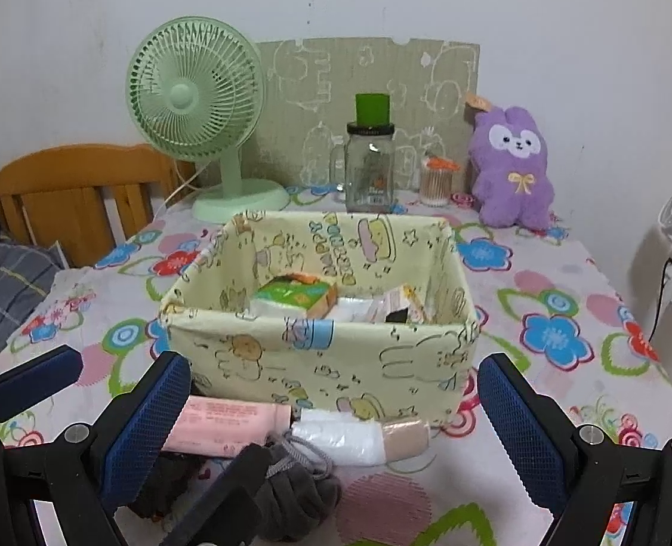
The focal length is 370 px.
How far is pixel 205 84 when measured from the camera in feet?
1.346

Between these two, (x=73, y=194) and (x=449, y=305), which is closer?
(x=449, y=305)

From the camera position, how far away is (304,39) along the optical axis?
1.827 ft

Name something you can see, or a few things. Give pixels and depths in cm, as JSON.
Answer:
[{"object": "yellow cartoon-print fabric bin", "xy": [336, 358], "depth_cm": 20.7}, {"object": "green tissue pack", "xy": [298, 295], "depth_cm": 29.2}, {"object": "white wrapped roll", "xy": [357, 435], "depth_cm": 22.0}, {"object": "pink packet", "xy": [223, 426], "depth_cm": 21.4}]

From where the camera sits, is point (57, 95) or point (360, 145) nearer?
point (360, 145)

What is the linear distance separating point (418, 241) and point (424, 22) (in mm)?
447

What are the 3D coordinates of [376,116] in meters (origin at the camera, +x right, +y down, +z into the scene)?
(0.058, -0.225, 0.493)

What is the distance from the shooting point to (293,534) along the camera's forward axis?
0.164m

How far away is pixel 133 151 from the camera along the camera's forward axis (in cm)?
67.9

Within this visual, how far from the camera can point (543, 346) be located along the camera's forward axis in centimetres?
30.3

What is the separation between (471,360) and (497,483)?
0.092m

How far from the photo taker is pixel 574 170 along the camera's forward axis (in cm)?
58.8

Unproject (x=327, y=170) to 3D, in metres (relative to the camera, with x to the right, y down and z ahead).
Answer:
(-0.015, -0.194, 0.683)

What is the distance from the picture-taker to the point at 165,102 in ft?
1.380

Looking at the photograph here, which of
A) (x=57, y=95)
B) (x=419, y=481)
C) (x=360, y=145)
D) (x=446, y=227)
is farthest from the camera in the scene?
(x=57, y=95)

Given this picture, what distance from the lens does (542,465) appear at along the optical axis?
0.224 feet

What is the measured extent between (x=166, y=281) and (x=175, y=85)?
0.259 metres

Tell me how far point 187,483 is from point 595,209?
80.3 cm
